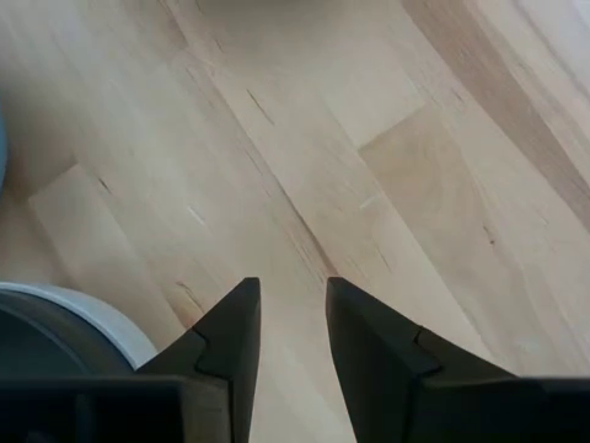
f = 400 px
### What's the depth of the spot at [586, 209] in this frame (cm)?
23.4 centimeters.

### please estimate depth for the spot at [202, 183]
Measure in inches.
9.1 inches.

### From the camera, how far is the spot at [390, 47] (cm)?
23.2 centimeters.

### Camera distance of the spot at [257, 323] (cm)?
8.9 centimeters.

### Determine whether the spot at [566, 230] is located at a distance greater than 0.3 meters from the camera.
No.

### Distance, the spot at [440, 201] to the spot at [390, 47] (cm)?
9.2 centimeters.

